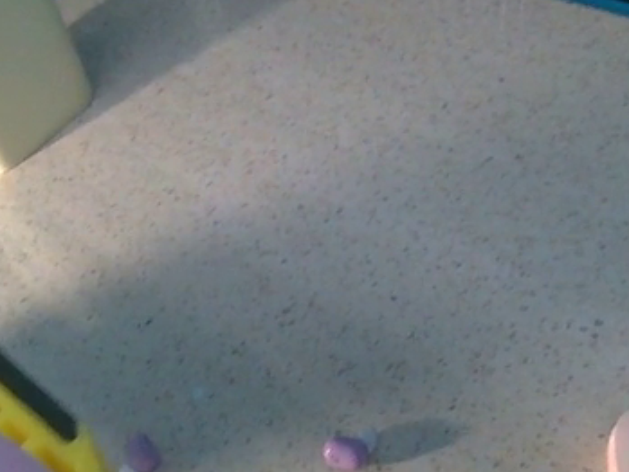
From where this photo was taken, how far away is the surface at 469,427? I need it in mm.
353
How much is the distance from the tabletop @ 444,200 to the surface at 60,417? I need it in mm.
342
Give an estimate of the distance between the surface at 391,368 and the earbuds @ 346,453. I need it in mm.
61
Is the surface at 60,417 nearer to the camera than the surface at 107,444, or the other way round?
surface at 60,417
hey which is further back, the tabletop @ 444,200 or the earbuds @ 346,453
tabletop
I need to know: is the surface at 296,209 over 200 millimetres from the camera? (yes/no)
Yes.
